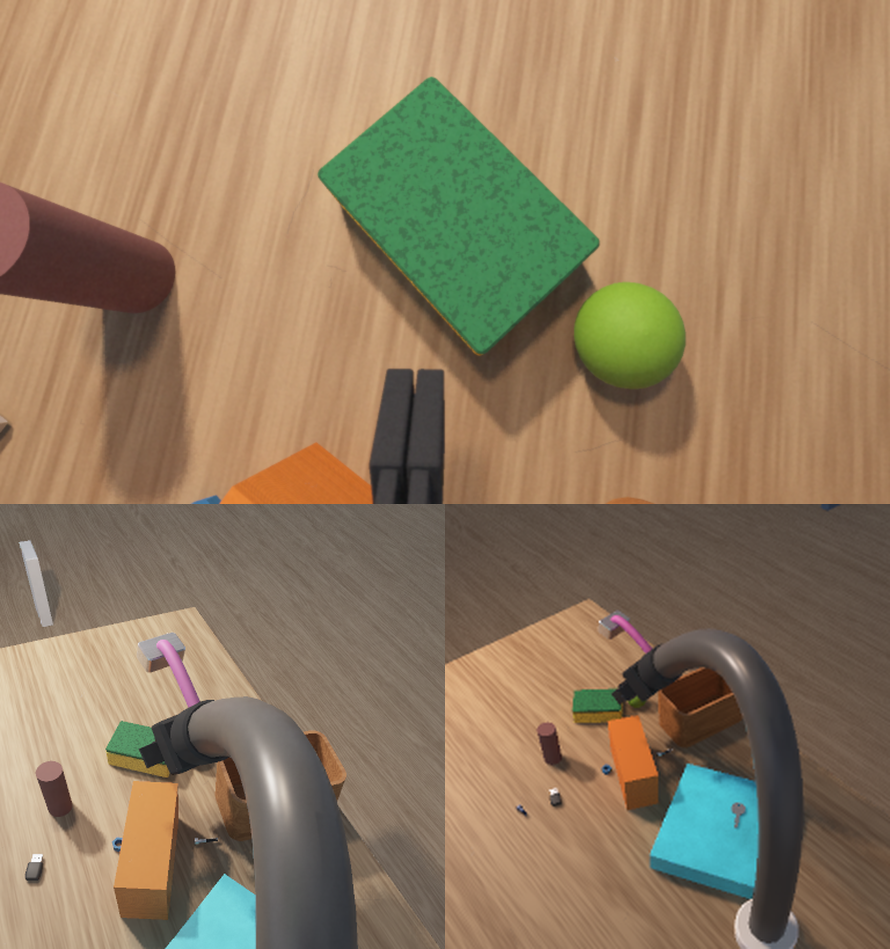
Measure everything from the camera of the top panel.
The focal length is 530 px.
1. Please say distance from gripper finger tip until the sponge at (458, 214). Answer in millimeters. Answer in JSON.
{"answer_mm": 84}
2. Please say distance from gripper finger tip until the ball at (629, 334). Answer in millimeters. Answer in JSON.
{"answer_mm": 86}
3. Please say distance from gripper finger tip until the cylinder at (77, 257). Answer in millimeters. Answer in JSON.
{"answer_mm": 128}
